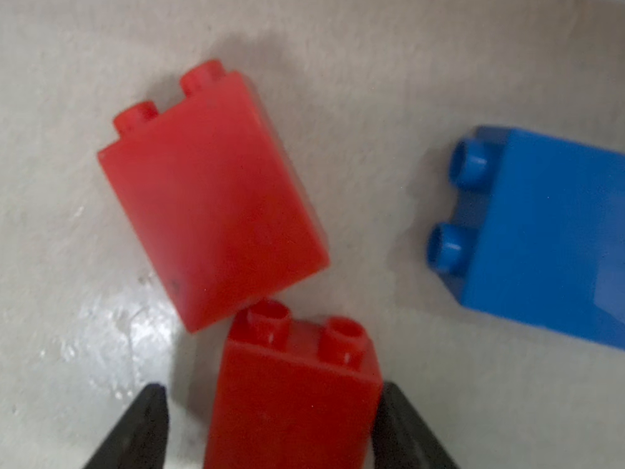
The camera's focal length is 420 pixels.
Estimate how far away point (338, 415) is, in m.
0.083
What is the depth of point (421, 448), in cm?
7.4
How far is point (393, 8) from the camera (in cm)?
8.7
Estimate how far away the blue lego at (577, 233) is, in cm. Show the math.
Physical span ~ 3.1 cm
Edges: (552, 329), (600, 149)
Apparent span = sqrt((600 - 552)**2 + (329 - 149)**2) = 186 px
Distance = focal length * physical span / apparent span = 420 * 3.1 / 186 = 7.0 cm
